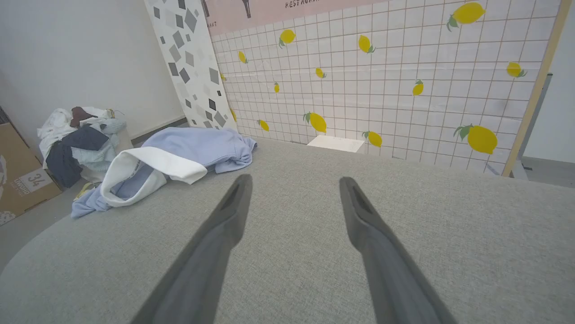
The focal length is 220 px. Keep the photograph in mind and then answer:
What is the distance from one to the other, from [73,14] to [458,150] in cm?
226.1

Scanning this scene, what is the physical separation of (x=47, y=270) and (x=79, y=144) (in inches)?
48.10

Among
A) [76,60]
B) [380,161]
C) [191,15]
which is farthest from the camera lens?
[76,60]

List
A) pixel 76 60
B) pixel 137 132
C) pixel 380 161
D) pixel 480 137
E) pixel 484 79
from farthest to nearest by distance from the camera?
pixel 137 132 > pixel 76 60 > pixel 480 137 > pixel 484 79 > pixel 380 161

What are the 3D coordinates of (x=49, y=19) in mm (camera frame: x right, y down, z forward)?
(-1489, -881, 1273)

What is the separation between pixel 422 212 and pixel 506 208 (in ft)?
0.315

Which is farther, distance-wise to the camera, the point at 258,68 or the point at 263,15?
the point at 258,68

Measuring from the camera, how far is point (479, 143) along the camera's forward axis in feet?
2.257

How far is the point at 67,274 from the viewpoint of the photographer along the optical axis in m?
0.267

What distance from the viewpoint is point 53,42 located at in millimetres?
1316

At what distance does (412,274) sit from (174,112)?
7.310 feet

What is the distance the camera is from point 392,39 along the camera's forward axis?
2.278ft

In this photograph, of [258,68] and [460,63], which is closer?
[460,63]

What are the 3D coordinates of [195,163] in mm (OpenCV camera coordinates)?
(-157, 5, 373)

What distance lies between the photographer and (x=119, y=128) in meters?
1.318

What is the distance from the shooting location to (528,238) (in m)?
0.208

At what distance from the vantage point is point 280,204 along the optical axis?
0.304 meters

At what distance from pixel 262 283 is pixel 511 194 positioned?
0.319m

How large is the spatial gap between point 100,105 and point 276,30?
150.3cm

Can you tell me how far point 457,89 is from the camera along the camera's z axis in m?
0.658

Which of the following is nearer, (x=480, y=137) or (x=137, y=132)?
(x=480, y=137)

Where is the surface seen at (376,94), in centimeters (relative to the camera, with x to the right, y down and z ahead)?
(32.1, -24.0, 80.2)

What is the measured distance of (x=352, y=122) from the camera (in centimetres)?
91.1
